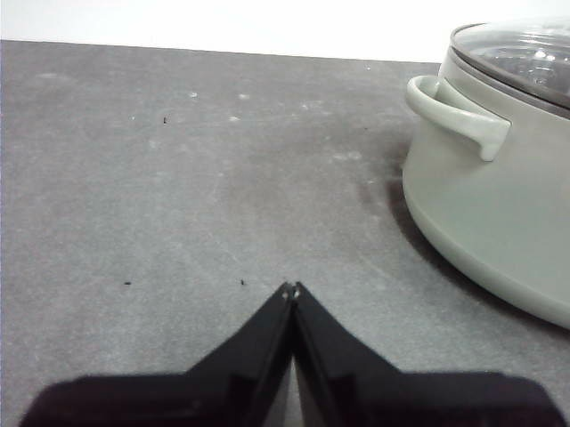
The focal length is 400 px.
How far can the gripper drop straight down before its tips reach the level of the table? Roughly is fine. 0.10 m
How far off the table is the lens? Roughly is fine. 0.20 m
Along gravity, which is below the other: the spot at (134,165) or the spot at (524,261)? The spot at (134,165)
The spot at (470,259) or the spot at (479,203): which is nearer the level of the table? The spot at (470,259)
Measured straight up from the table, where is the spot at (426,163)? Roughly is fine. 0.07 m
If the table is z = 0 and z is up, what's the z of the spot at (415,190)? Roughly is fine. 0.04 m
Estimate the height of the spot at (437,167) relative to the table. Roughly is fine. 0.07 m
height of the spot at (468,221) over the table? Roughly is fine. 0.05 m
